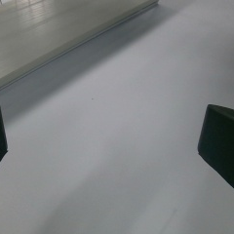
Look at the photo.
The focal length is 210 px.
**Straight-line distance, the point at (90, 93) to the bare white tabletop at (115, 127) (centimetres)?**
Estimated: 4.9 centimetres.

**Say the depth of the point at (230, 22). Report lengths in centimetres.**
Its depth is about 36.7 centimetres.

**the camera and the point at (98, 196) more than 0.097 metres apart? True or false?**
True

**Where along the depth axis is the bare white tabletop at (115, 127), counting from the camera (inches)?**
Looks like 7.8 inches.

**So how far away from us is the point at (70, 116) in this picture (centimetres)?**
Close to 19.9 centimetres.

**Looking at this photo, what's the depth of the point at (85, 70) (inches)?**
Approximately 9.7 inches.

